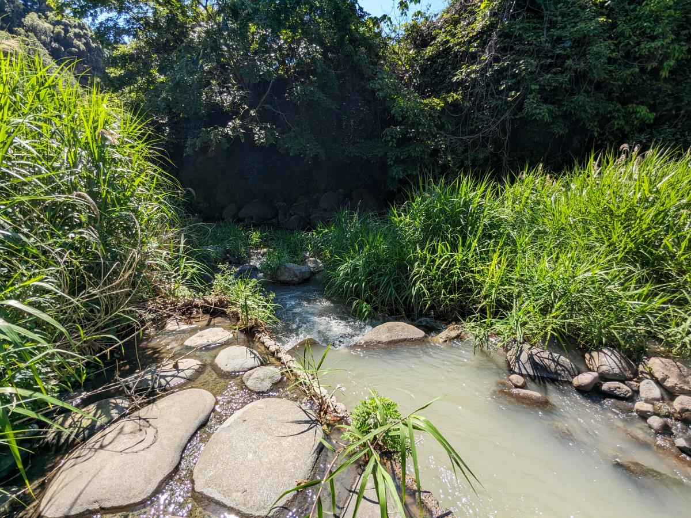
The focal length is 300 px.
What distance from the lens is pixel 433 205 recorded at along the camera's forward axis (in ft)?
13.5

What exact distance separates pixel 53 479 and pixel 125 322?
105 centimetres

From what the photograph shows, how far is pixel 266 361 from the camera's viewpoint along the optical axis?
8.29 feet

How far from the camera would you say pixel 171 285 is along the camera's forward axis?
303 cm

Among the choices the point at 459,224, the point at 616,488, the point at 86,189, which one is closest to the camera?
the point at 616,488

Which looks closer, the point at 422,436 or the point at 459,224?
the point at 422,436

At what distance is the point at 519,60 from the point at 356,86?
362 cm

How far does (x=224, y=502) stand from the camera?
1402mm

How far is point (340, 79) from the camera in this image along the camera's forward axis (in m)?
7.52

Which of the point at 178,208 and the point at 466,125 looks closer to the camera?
the point at 178,208

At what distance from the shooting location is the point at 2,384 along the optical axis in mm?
1316

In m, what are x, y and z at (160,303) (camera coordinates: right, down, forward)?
(-1.79, 0.43, 2.89)

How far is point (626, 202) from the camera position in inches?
121

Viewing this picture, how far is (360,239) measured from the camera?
4.86 metres

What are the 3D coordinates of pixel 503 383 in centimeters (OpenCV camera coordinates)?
(135, 107, 256)

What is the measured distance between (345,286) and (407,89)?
5245 millimetres

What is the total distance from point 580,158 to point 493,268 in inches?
195

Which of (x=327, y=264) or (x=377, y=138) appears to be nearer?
(x=327, y=264)

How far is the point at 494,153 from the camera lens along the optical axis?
6.81 meters

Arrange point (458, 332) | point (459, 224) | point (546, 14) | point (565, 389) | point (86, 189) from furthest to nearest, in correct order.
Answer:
point (546, 14)
point (459, 224)
point (458, 332)
point (565, 389)
point (86, 189)

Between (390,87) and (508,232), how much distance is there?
4.68 m

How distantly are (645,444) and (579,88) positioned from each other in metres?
6.52

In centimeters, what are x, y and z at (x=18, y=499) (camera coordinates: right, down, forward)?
(-139, 102, 127)
